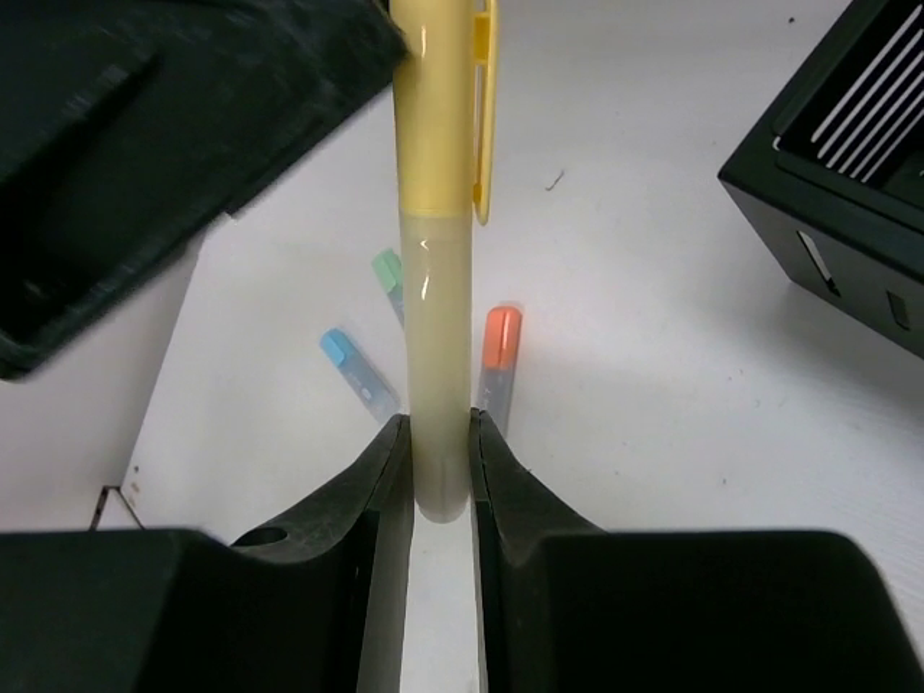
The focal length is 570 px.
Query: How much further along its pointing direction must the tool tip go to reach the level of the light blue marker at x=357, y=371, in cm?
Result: 22
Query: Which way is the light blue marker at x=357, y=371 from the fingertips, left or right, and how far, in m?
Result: left: 0.09
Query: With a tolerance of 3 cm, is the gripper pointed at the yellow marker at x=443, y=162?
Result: no
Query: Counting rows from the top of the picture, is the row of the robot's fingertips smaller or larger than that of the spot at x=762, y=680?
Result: smaller
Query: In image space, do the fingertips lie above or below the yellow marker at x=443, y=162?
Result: below
